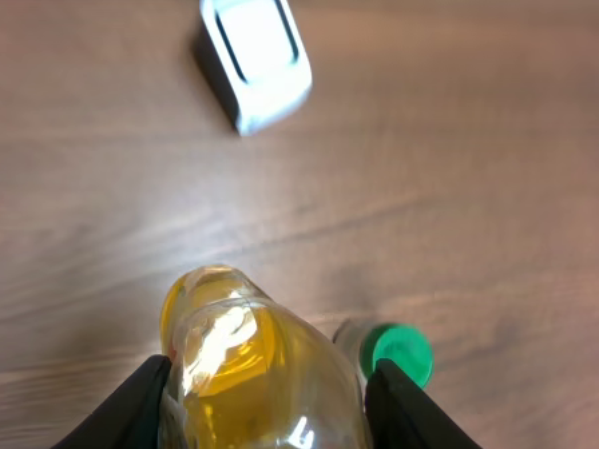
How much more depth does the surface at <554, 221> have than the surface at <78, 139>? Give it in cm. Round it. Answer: ~21 cm
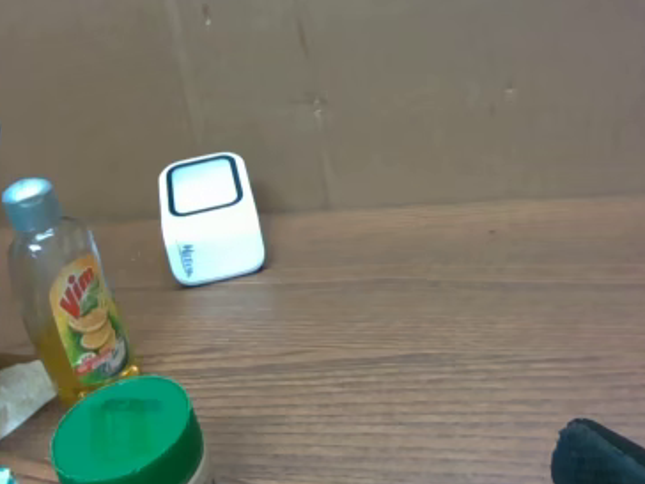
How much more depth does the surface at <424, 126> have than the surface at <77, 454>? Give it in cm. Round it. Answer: ~34 cm
